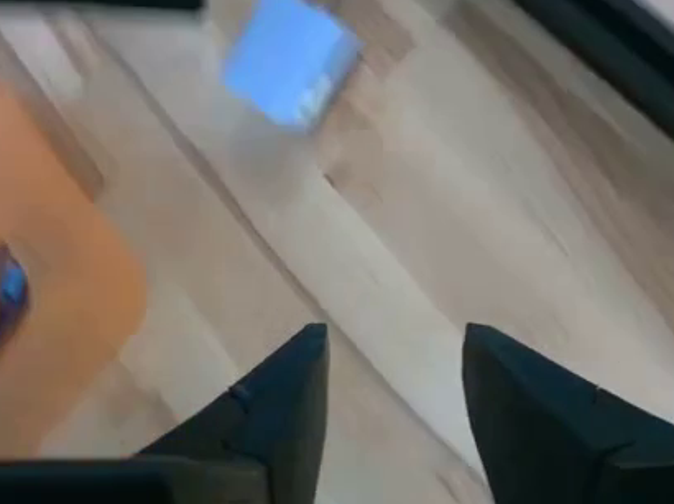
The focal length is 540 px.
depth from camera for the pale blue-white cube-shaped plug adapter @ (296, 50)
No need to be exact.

20 centimetres.

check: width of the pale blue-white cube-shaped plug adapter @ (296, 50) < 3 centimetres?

No.

